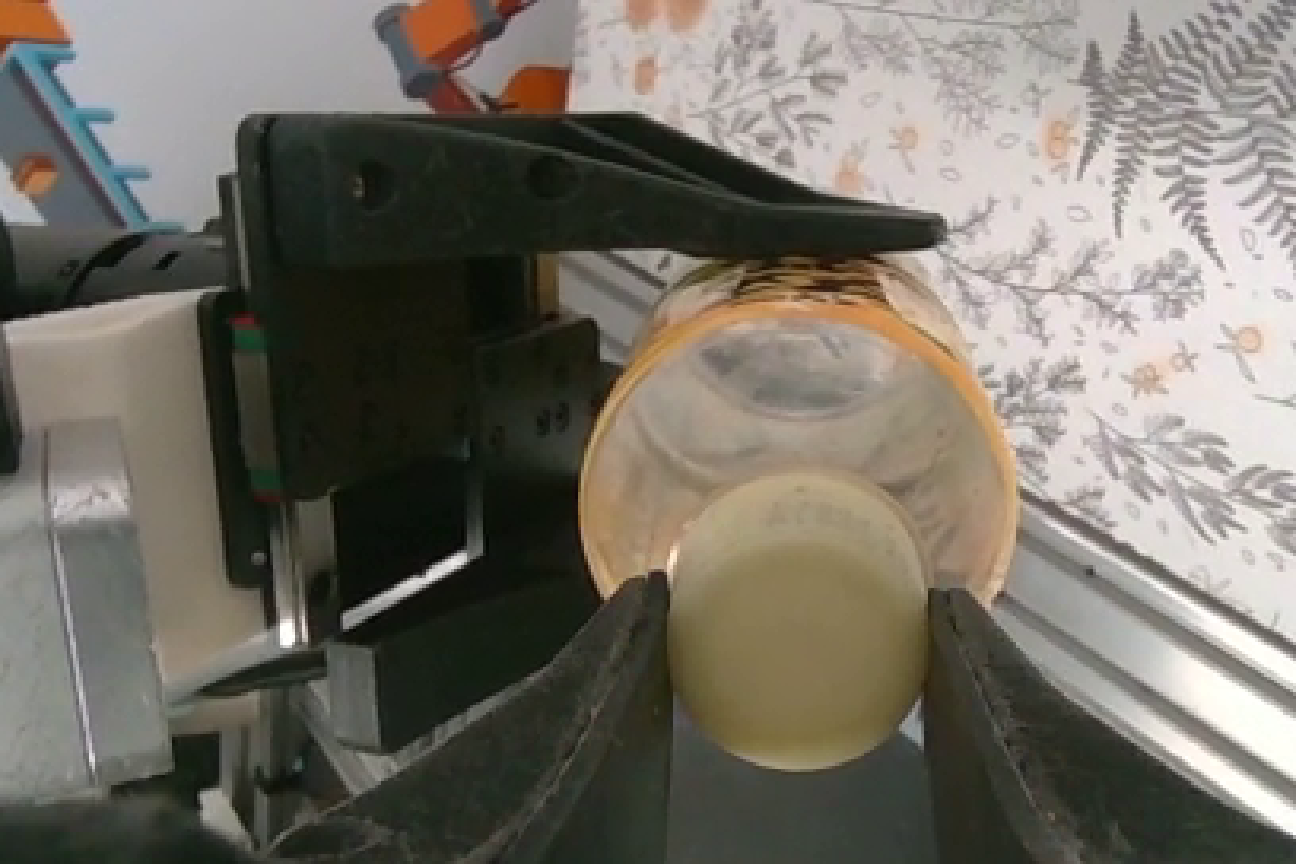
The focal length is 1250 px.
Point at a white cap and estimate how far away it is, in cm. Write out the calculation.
Position in the image: (795, 570)
Endpoints: (798, 474), (798, 767)
Apparent size = 767 - 474 = 293 px
Real size ≈ 3.4 cm
Distance from the camera = focal length × real size / apparent size = 1250 × 3.4 / 293 = 14.5 cm
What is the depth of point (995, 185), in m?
0.492
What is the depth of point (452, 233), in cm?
20.0
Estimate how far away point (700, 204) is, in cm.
22.2
